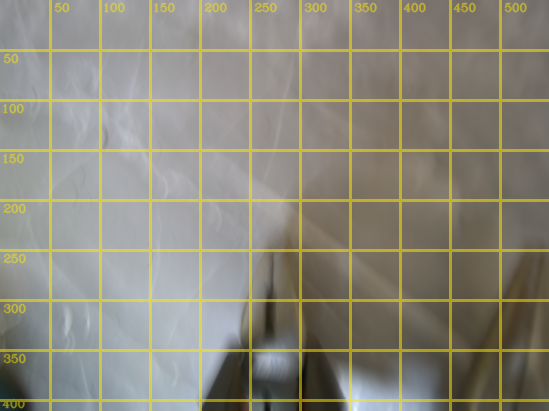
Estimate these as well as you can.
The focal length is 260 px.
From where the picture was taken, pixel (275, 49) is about 0.10 meters away.
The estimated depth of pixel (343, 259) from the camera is 0.10 meters.
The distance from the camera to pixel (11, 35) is 0.14 meters.
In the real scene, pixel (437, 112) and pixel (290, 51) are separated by 0.05 meters, point to point.
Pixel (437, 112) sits 0.08 meters from the camera.
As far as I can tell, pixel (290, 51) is 0.10 meters from the camera.
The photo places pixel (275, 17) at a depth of 0.10 meters.
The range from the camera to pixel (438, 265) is 0.09 meters.
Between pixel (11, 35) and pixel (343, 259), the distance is 0.20 meters.
